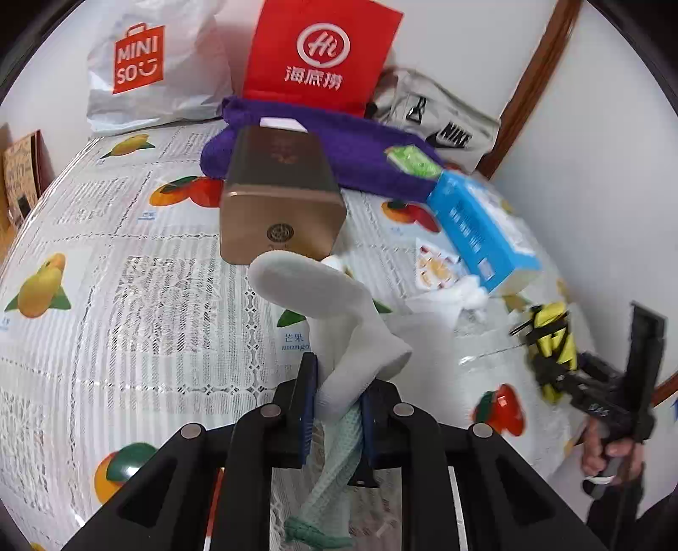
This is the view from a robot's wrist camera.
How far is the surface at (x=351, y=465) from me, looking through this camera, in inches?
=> Approx. 3.1 in.
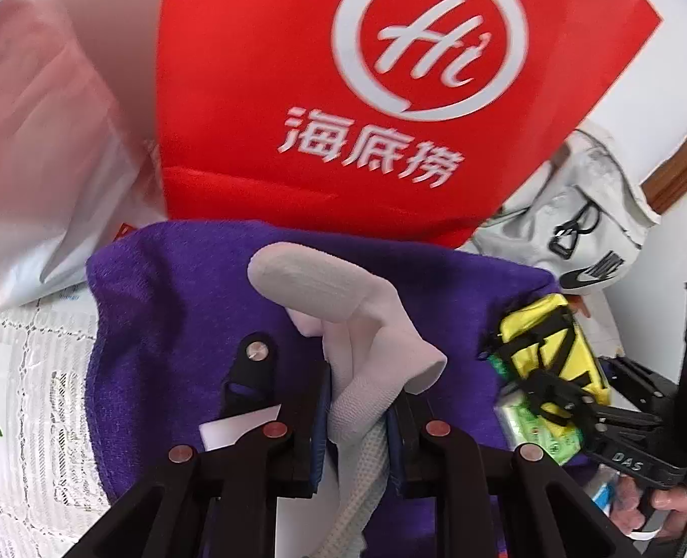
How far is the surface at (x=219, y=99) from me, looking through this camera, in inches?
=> Approx. 4.4 in.
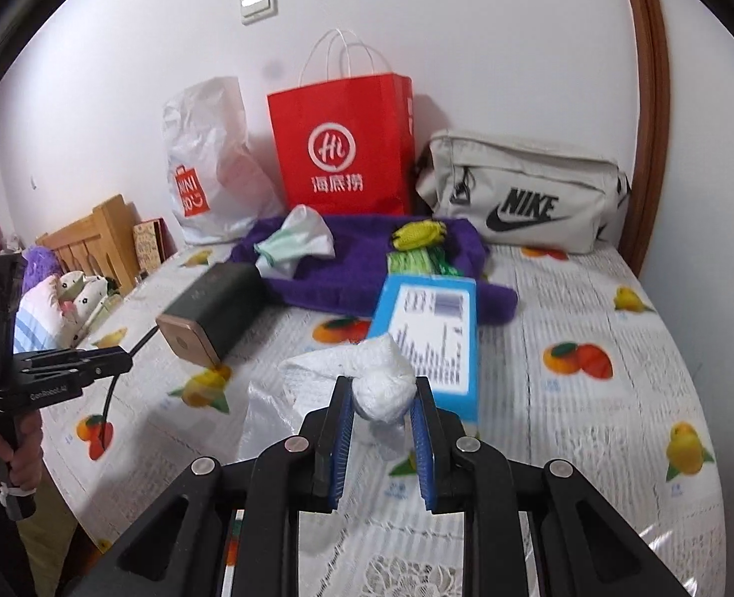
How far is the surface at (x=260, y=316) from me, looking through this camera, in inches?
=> Approx. 14.6 in.
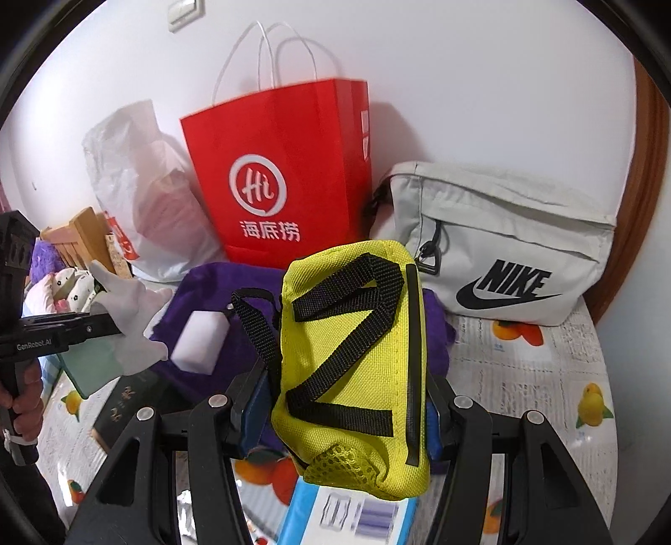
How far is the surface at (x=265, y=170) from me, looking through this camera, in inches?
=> Approx. 10.7 in.
